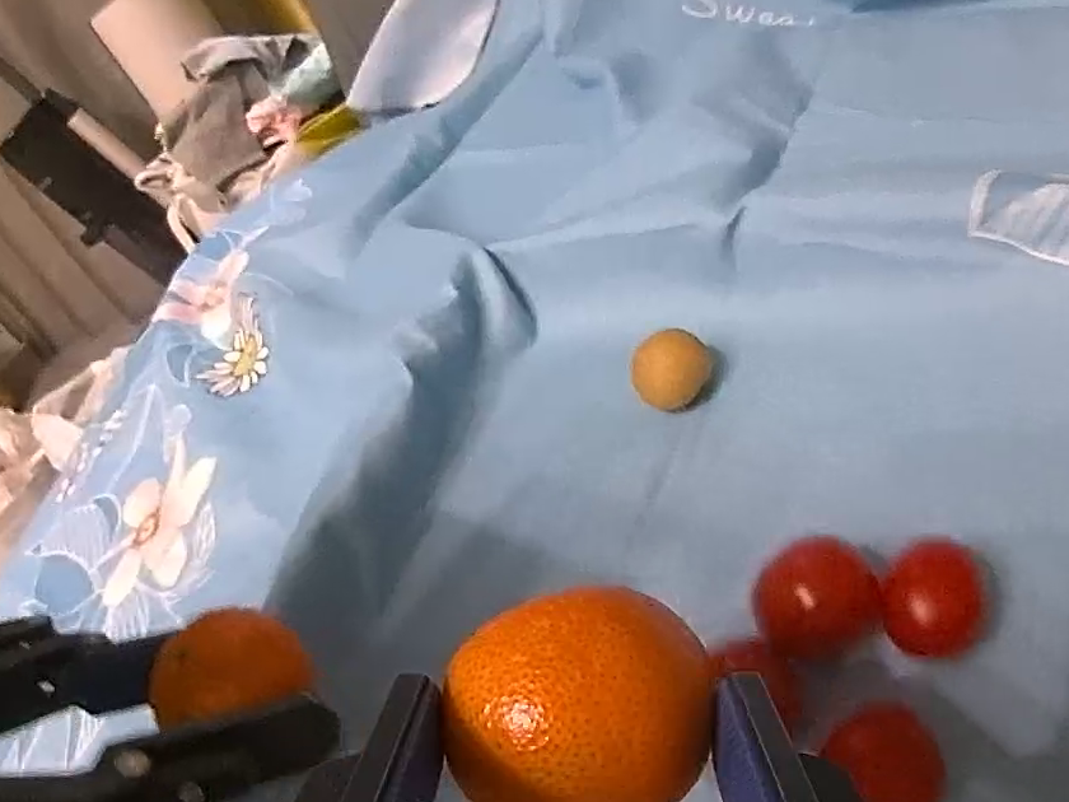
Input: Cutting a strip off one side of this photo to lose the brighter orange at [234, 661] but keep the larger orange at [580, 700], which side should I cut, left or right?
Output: left
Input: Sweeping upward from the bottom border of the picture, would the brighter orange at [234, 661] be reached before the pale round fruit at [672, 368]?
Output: yes
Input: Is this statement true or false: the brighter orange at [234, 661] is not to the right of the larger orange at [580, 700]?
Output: true
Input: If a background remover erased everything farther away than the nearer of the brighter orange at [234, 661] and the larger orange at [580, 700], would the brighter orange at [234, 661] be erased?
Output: yes
